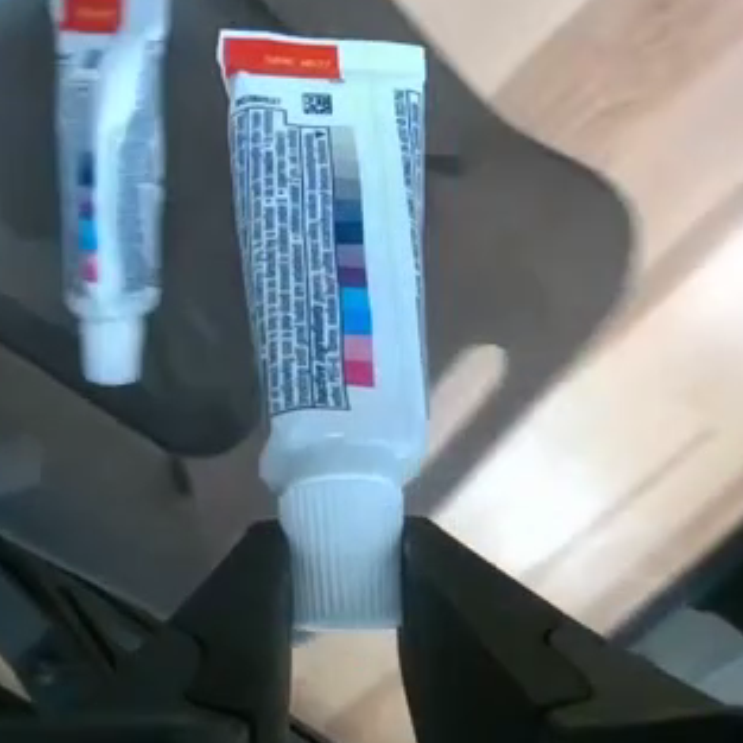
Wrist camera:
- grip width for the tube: 27 mm
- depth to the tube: 127 mm
